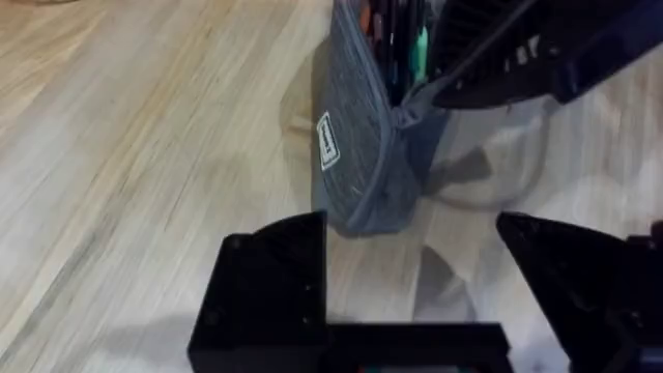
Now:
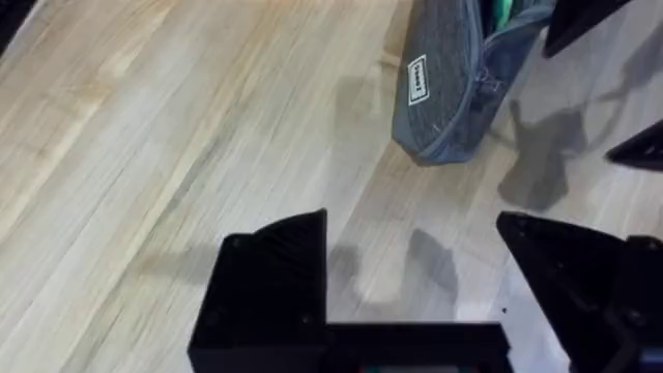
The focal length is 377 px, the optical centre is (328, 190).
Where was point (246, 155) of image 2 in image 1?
[132, 251]
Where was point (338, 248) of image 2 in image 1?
hidden
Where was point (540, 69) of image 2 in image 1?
[470, 123]
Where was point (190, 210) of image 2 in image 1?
[54, 331]
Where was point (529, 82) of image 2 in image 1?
[460, 136]
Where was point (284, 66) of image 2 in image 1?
[181, 141]
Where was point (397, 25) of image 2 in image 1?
[310, 87]
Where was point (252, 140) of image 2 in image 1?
[140, 231]
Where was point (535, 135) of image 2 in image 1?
[474, 193]
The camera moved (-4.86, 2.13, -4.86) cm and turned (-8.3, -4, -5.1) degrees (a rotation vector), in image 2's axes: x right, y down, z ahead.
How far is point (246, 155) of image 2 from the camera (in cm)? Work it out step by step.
Match in image 1: (132, 251)
Lens distortion: small
Corrected for the turn = (132, 251) rotated by (8.3, 4, 5.1) degrees = (164, 179)
Shift in x = 164 − 246 = -82 px
Pixels from centre = 164 − 328 = -164 px
Depth = (focal length × move right − pixels from centre × move ahead) ÷ shift = (377 × (-4.86) − (-164) × (-4.86)) ÷ (-82) = (-1832.22 − 797.04) ÷ (-82) = -2629.26 ÷ (-82) = 32.1 cm
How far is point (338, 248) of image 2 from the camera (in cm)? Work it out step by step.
Match in image 1: hidden, so can't triangulate
Depth by eye ≈ 31.7 cm
